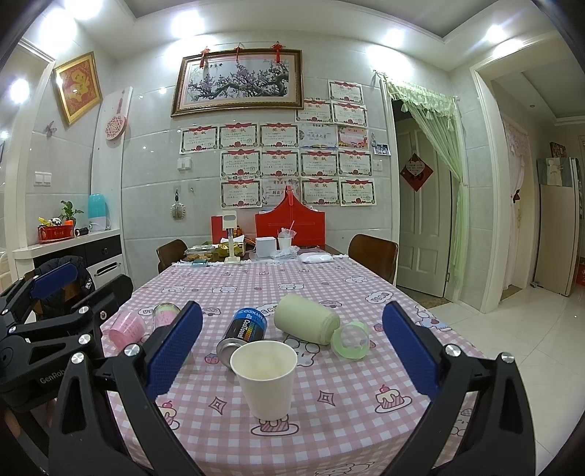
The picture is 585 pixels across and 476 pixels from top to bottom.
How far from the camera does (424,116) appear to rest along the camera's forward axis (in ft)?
5.008

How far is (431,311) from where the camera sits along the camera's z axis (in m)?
1.806

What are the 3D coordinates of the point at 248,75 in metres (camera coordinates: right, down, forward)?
(-0.321, -1.202, 1.340)

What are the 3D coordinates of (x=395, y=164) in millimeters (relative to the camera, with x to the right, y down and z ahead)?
(809, -578, 1583)

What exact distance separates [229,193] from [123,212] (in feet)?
2.888

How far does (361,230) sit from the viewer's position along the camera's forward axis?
1613 millimetres

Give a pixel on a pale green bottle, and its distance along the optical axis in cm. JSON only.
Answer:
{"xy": [306, 322], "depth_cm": 36.6}

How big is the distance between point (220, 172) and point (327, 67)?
1200 millimetres

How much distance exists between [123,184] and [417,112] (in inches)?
97.55

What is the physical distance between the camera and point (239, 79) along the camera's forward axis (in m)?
1.336

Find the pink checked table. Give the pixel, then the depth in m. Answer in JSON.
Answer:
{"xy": [351, 410], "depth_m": 0.216}

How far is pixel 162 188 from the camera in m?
1.390

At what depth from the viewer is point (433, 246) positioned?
2088mm

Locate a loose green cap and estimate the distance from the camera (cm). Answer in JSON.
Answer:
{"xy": [349, 342], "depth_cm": 33.9}

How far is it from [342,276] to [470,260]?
6.200 feet

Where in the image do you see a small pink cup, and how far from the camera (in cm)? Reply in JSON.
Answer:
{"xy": [126, 328], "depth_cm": 30.9}

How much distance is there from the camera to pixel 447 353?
6.1cm

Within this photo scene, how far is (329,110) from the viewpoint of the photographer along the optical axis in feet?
4.810

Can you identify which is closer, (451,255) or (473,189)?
(473,189)

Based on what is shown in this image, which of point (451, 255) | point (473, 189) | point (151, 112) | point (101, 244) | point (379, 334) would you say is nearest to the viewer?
point (379, 334)

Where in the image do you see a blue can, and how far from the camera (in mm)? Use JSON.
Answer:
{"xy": [243, 330], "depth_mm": 319}

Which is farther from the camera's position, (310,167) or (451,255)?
(451,255)

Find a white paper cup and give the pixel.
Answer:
(265, 379)
